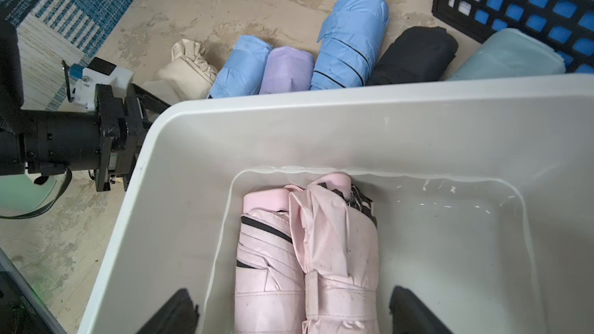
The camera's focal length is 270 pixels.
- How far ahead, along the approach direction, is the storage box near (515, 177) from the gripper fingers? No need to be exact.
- ~12 centimetres
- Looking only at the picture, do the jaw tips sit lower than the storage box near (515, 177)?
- Yes
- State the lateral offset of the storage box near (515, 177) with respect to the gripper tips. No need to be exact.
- Right 17 centimetres
